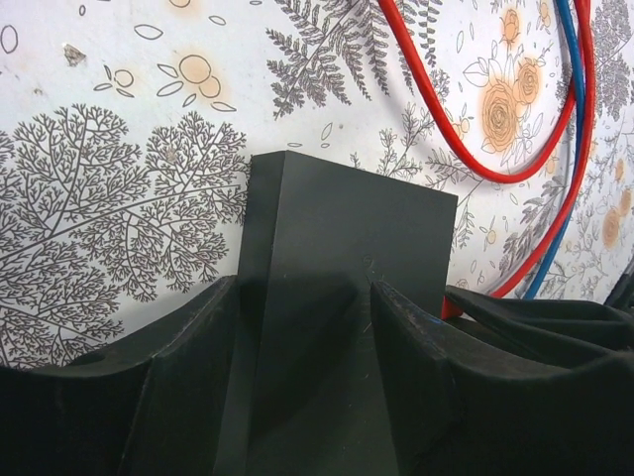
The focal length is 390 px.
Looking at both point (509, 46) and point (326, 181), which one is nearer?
point (326, 181)

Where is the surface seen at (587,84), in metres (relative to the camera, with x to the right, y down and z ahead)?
(0.214, -0.120, 0.295)

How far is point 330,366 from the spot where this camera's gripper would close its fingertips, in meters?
0.034

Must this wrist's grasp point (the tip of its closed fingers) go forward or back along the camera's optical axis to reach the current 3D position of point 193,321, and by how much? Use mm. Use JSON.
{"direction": "back", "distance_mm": 51}

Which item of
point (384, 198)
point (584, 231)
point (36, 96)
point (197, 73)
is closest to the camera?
point (36, 96)

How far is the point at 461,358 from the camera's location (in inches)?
2.93

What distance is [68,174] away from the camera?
12.0 cm

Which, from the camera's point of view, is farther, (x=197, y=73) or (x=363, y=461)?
(x=363, y=461)

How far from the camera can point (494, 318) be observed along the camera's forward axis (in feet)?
0.625

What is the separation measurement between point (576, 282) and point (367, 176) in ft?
0.918

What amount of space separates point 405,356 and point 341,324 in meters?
0.058

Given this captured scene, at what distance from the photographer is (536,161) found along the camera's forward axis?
0.889 feet

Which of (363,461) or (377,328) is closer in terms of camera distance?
(377,328)

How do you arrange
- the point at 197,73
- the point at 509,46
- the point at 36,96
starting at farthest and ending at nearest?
the point at 509,46, the point at 197,73, the point at 36,96

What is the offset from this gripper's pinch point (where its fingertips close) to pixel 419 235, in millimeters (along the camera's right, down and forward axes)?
(52, -21, 28)

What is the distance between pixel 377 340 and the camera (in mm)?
140

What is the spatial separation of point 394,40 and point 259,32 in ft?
0.246

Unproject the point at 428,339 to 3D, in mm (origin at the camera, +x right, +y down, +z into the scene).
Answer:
(27, 22, 88)

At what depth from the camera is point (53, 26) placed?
4.47 inches

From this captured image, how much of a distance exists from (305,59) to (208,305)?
0.110 meters

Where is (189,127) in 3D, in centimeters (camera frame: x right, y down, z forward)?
(-4.3, -4.1, 13.8)

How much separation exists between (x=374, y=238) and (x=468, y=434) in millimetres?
104

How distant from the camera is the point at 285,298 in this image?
0.140m

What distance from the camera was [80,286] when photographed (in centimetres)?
12.4

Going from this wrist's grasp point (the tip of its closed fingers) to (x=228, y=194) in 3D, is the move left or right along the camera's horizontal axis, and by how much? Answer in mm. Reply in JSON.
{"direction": "left", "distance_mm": 30}

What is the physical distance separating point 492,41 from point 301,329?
0.693 ft

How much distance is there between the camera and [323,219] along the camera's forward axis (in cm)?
14.6
